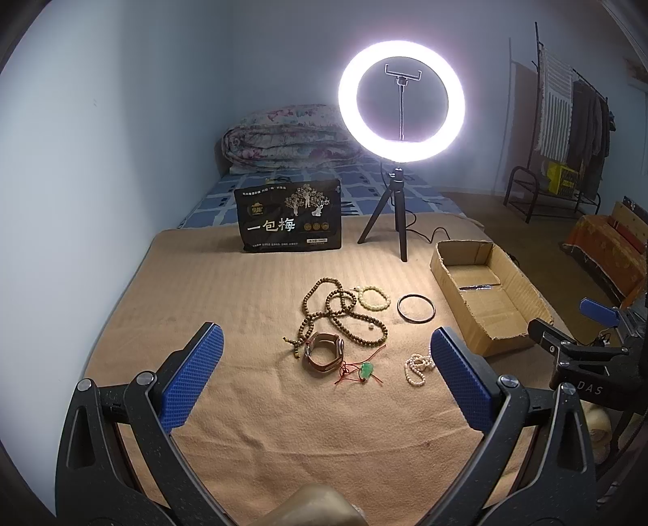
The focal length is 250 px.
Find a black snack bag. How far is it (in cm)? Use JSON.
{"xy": [280, 216], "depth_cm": 56.1}
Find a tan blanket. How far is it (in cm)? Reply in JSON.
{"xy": [268, 428], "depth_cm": 25.5}
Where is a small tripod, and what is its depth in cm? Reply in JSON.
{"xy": [397, 181], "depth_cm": 51.6}
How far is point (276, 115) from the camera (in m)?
1.074
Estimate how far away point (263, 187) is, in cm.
52.3
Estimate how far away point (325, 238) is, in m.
0.578
